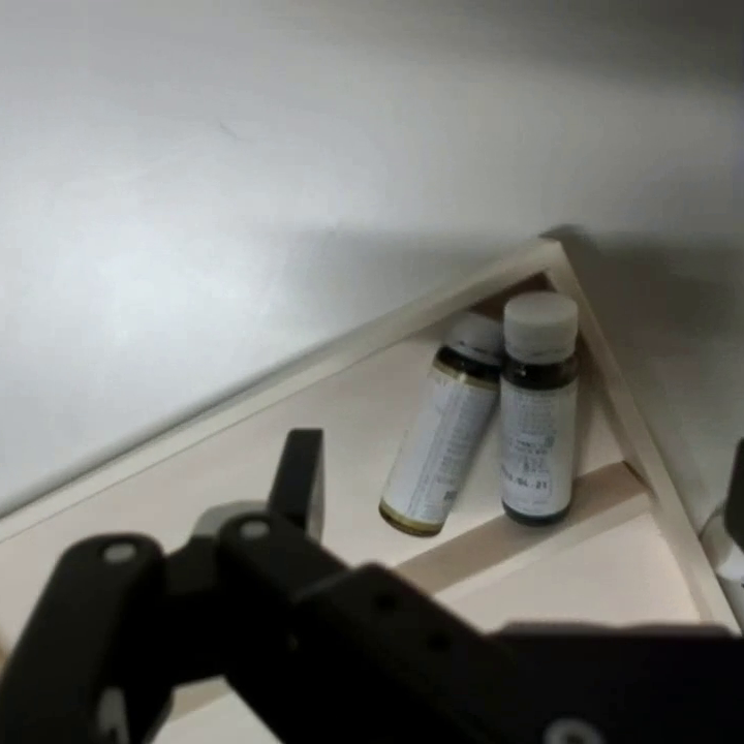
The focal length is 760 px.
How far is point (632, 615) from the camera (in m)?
0.286
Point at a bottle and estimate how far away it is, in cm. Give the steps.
Location: (438, 451)
Opposite edges: (407, 533), (489, 318)
Size in pixels = sqrt((489 - 407)**2 + (533 - 318)**2) = 230 px
Real size ~ 7.9 cm
Distance = focal length * real size / size in pixels = 760 * 7.9 / 230 = 26.1 cm
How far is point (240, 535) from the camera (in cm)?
11.3
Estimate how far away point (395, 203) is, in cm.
25.1
